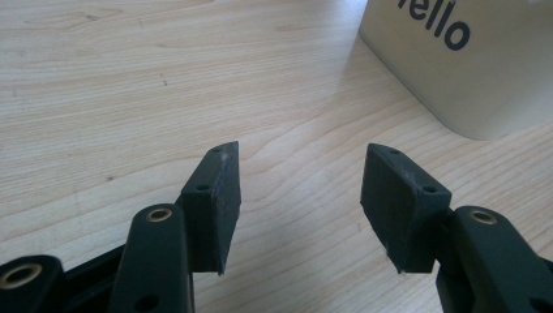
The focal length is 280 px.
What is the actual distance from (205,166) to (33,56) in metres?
0.170

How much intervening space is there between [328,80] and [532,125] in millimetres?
146

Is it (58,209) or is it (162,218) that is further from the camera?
(58,209)

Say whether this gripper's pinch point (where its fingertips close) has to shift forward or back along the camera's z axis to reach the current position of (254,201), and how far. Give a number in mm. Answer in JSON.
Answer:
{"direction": "forward", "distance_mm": 25}

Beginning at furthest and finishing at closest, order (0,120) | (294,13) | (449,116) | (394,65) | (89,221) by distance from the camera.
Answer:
(294,13), (394,65), (449,116), (0,120), (89,221)

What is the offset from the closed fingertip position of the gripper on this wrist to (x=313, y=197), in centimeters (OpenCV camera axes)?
(0.9, 1.3, 3.0)

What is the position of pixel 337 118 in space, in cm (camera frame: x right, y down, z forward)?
(3.8, -2.4, 17.7)

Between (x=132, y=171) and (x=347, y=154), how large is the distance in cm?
11.4

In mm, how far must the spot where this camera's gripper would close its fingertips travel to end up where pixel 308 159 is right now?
44

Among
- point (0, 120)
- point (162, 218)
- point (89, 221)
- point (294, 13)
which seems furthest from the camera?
point (294, 13)

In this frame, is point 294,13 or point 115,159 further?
point 294,13

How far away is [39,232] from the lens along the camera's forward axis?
0.118 m

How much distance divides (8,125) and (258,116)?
0.428 feet

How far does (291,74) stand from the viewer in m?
0.195

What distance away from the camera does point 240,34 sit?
214 millimetres

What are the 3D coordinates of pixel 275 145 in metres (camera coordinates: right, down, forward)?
(0.000, -0.006, 0.159)

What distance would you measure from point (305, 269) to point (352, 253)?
0.077 ft

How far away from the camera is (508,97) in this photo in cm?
15.3

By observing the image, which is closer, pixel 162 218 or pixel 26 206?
pixel 162 218

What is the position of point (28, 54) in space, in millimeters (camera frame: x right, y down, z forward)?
(-155, -64, 176)

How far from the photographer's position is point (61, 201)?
12.6cm

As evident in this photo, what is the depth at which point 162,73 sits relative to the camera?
18.0 centimetres

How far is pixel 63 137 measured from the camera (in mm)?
145

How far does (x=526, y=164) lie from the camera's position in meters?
0.174

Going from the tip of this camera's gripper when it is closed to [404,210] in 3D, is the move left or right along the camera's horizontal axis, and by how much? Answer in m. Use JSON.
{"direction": "right", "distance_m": 0.027}

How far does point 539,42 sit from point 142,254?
0.180m

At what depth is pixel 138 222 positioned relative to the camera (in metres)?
0.066
